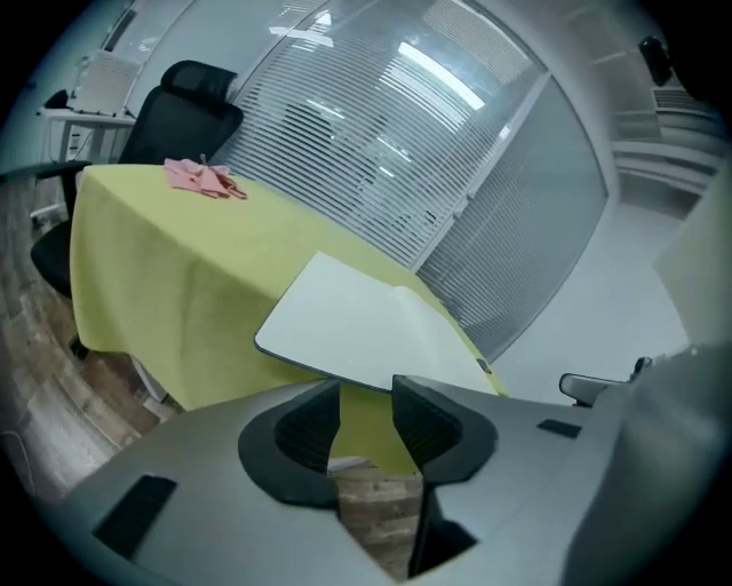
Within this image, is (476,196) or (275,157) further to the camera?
(476,196)

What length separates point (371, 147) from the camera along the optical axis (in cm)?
52.8

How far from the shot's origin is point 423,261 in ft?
2.434

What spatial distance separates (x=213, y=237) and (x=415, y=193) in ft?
2.249

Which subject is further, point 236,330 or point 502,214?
point 502,214

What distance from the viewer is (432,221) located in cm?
67.1

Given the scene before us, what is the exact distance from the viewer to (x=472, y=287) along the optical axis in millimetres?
844

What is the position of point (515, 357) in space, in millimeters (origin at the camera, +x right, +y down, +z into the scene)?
(1144, 506, 1044)

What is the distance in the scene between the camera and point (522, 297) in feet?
2.943

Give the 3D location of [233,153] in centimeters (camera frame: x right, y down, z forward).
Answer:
(-53.0, -55.2, 47.2)

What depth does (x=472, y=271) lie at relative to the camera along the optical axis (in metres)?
0.803

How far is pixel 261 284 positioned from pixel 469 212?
84.9 centimetres

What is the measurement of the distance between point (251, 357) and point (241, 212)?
0.212 metres

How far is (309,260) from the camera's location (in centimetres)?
21.3

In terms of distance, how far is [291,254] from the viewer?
19.7 cm

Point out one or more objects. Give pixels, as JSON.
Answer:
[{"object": "notebook", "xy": [355, 321]}]

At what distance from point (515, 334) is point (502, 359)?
23.1cm
